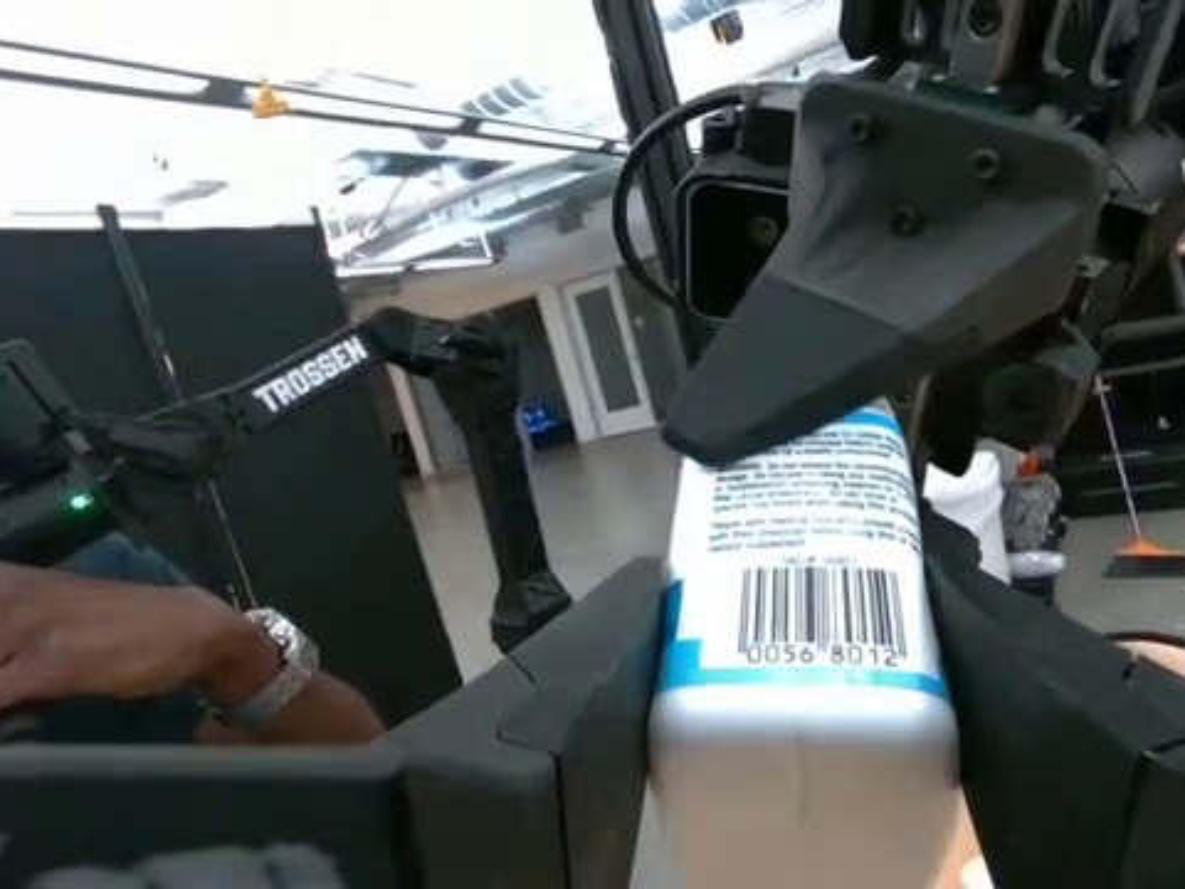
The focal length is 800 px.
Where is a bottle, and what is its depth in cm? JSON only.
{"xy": [801, 707], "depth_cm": 8.2}
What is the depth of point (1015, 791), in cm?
7.7
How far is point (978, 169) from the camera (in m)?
0.133
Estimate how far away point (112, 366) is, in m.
1.793
